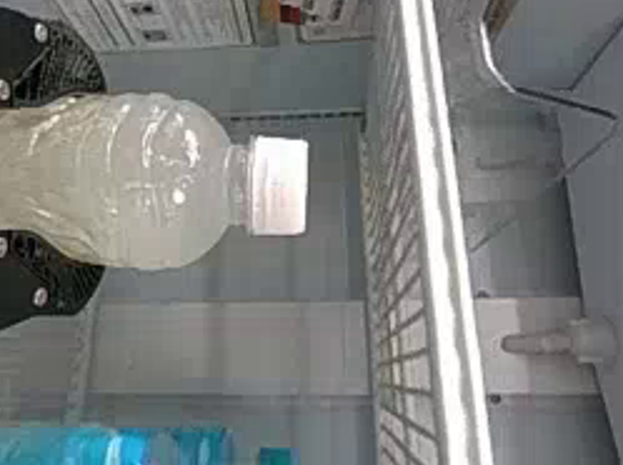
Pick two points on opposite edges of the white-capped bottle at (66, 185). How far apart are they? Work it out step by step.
Physical size ≈ 4.2 cm
Edge pixels: (66, 101), (66, 253)
Size in the image = 253 − 101 = 152 px
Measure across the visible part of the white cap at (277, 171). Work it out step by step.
Physical size ≈ 2.9 cm
Edge pixels: (277, 138), (277, 233)
Size in the image = 233 − 138 = 95 px
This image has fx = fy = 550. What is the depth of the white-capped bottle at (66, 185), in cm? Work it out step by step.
Depth = focal length × physical size ÷ size in the image = 550 × 4.2 ÷ 152 = 15.2 cm
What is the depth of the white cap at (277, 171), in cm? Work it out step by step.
Depth = focal length × physical size ÷ size in the image = 550 × 2.9 ÷ 95 = 16.8 cm
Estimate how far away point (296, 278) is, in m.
0.54
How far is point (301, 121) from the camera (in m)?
0.58
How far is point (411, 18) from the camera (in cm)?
23.1
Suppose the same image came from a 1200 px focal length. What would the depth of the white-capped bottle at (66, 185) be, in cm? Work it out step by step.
Depth = focal length × physical size ÷ size in the image = 1200 × 4.2 ÷ 152 = 33.2 cm
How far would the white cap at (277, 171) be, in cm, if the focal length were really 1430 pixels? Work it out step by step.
Depth = focal length × physical size ÷ size in the image = 1430 × 2.9 ÷ 95 = 43.7 cm
